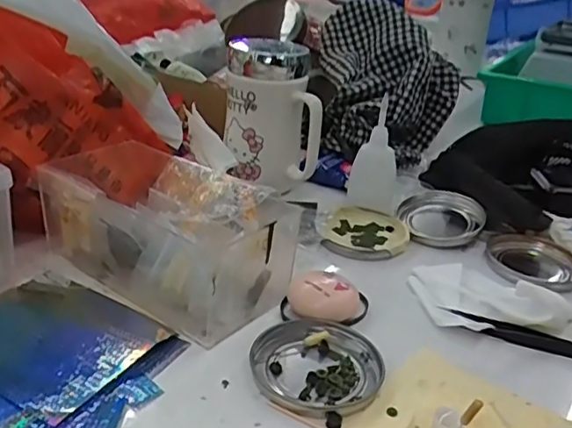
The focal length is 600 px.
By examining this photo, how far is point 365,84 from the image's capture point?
2.138ft

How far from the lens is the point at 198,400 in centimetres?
33.9

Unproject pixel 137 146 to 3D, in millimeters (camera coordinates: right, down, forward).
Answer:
(-122, -56, 497)

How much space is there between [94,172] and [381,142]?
257 millimetres

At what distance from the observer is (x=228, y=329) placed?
0.388m

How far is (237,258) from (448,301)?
0.168 meters

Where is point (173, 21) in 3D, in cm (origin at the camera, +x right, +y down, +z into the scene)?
(-15.7, -27.0, 84.2)

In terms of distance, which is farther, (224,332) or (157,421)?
(224,332)

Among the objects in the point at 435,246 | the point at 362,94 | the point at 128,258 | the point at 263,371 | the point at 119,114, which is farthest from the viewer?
the point at 362,94

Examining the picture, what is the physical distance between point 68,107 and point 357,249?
24.9cm

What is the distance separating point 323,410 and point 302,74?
328 mm

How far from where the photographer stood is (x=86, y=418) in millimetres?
316

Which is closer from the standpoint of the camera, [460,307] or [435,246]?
[460,307]

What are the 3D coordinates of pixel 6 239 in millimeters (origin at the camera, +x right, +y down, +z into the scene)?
(-187, 17, 403)

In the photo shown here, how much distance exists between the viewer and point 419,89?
2.225ft

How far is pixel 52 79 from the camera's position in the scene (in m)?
0.409

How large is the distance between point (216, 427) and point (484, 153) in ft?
1.752

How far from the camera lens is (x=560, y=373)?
0.396 metres

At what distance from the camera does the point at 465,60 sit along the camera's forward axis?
1.230m

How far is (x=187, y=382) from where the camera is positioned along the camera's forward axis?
351 millimetres

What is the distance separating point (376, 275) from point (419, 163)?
0.815 ft

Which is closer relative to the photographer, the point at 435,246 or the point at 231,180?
the point at 231,180

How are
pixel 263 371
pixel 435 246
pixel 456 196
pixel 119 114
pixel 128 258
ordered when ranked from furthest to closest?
pixel 456 196 > pixel 435 246 > pixel 119 114 > pixel 128 258 > pixel 263 371
